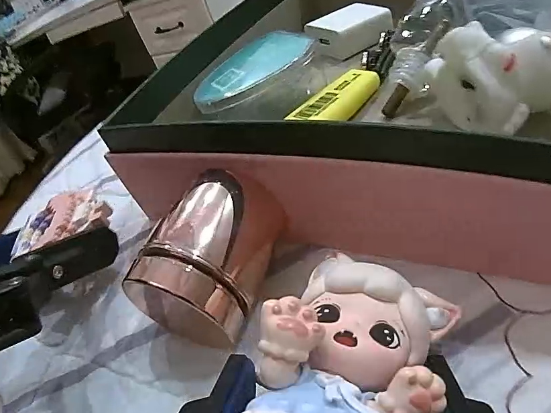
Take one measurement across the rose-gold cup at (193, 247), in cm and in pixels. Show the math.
Real span ≈ 4.5 cm
Endpoints: (153, 227), (263, 282)
Span in pixels = √((263 − 153)² + (282 − 227)²) = 123 px
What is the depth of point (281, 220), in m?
0.157
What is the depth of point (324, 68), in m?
0.254
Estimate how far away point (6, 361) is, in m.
0.161
